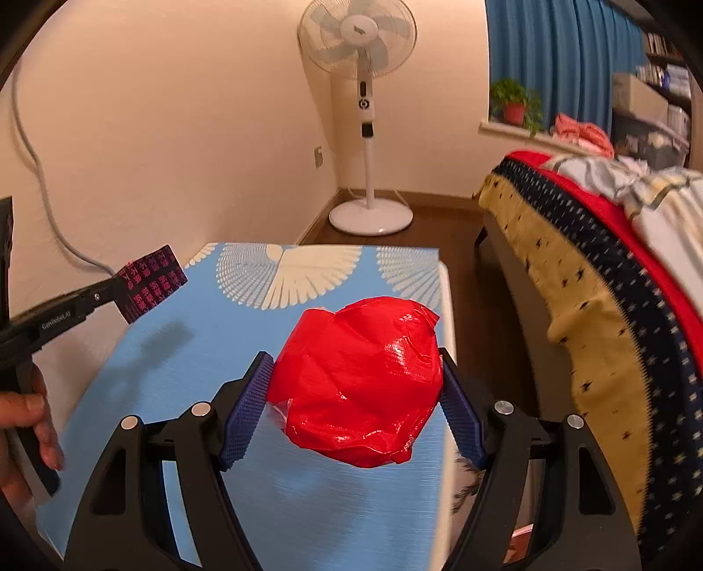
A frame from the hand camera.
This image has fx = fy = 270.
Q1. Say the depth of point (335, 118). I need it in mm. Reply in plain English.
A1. That's 1166 mm.

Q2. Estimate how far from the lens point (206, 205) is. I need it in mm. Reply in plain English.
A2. I'd estimate 490 mm.

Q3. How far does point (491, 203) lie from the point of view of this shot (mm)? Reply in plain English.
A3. Looks like 817 mm.

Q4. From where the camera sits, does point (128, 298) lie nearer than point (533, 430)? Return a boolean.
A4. false

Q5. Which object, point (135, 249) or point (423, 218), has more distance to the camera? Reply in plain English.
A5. Looks like point (423, 218).

